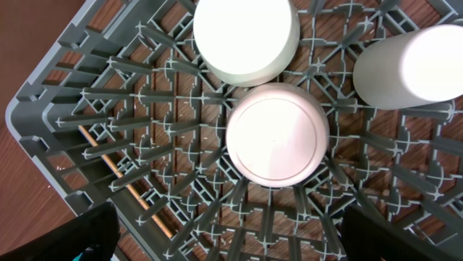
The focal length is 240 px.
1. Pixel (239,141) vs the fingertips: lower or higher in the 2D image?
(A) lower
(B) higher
(B) higher
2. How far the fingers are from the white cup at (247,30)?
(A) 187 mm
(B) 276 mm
(A) 187 mm
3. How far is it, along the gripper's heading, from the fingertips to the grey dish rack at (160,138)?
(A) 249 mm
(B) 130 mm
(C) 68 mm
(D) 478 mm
(A) 249 mm
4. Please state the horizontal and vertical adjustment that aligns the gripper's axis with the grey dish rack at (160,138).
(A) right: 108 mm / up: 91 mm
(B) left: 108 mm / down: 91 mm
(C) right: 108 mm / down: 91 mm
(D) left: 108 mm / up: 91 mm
(B) left: 108 mm / down: 91 mm
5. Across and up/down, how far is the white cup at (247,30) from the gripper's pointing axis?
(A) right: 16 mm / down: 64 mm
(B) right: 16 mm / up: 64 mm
(B) right: 16 mm / up: 64 mm
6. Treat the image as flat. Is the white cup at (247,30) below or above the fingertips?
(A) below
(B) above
(B) above
